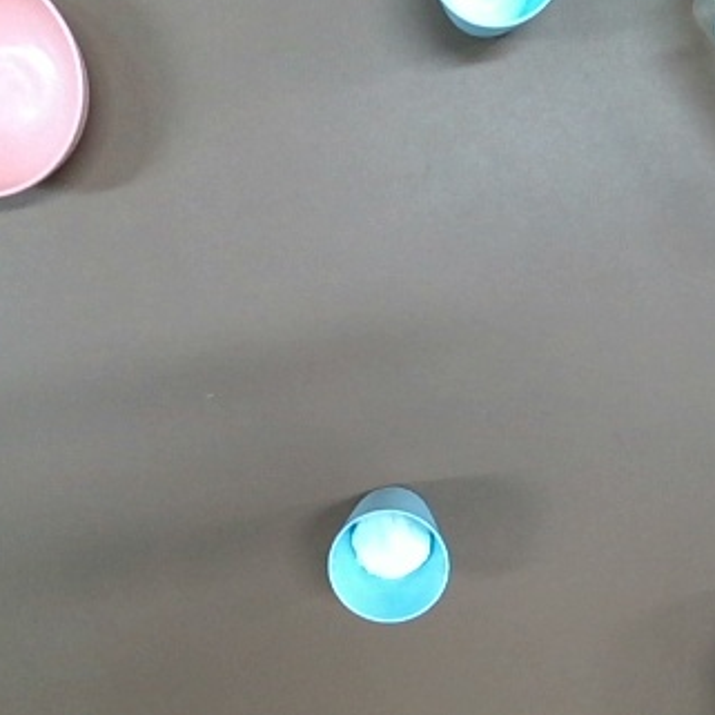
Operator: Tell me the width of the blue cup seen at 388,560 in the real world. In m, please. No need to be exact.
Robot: about 0.08m
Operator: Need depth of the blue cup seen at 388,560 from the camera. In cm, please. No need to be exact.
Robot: about 61cm
